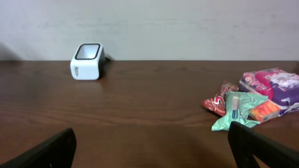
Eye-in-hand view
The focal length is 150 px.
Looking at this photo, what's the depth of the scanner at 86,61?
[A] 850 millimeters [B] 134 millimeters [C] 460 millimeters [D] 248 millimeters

[C]

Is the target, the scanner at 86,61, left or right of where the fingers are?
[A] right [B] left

[B]

